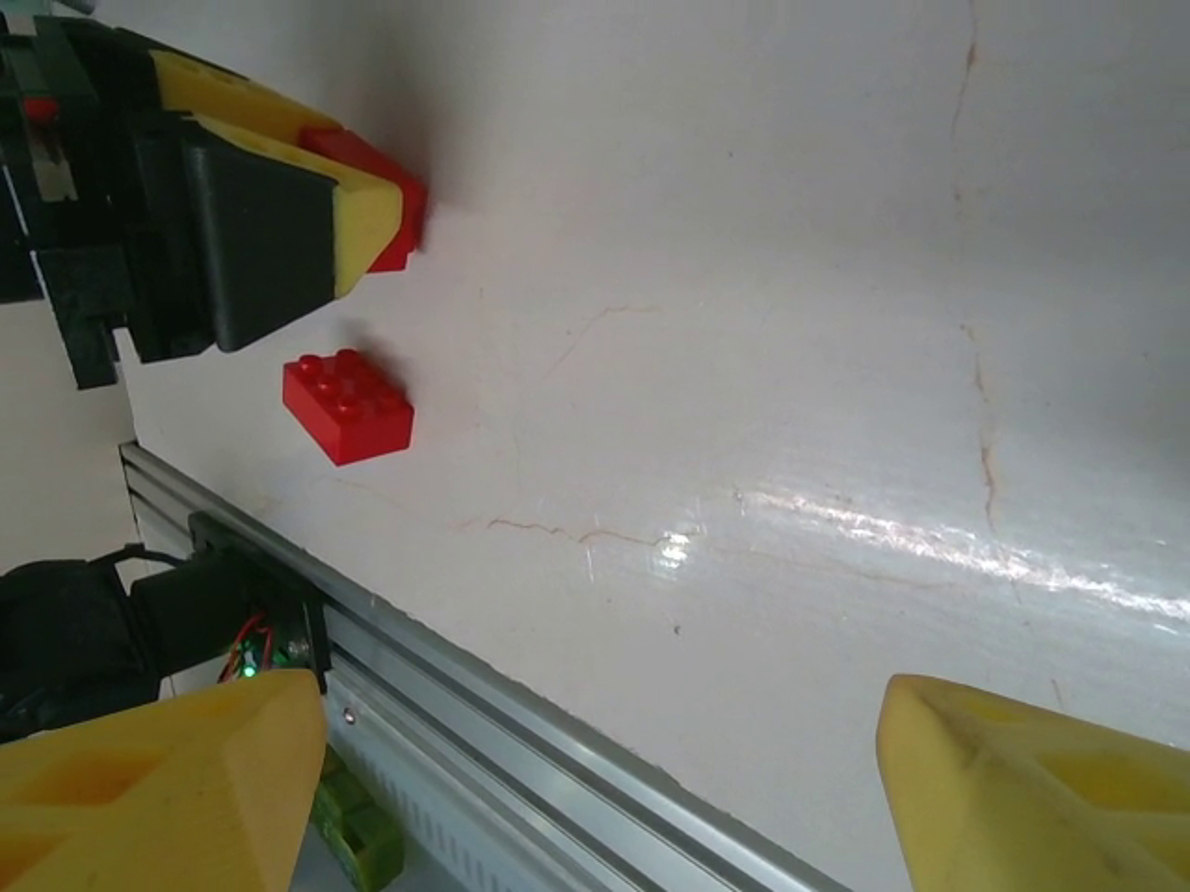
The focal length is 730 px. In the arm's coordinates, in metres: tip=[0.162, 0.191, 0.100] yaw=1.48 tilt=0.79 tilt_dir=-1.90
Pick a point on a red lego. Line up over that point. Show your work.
Red lego: pixel (344, 400)
Spot straight below the gripper: (898, 515)
Offset right in the picture ≈ -0.199 m
Offset up in the picture ≈ -0.005 m, ignoring height (the point only appears above the landing spot because of the viewpoint)
Picture right, in the arm's axes = (cos(yaw), sin(yaw)) = (cos(1.48), sin(1.48)) = (0.091, 0.996)
Picture up, in the arm's axes = (-sin(yaw), cos(yaw)) = (-0.996, 0.091)
Move = offset right * picture right + offset up * picture up = -0.199 * (0.091, 0.996) + (-0.005) * (-0.996, 0.091) = (-0.013, -0.199) m
Target = tip + move = (0.162, 0.191) + (-0.013, -0.199) = (0.149, -0.008) m
Length of the move = sqrt((-0.013)^2 + (-0.199)^2) = 0.199 m
Lined up to begin with (within 0.02 m)? 0.199 >= 0.02, so no
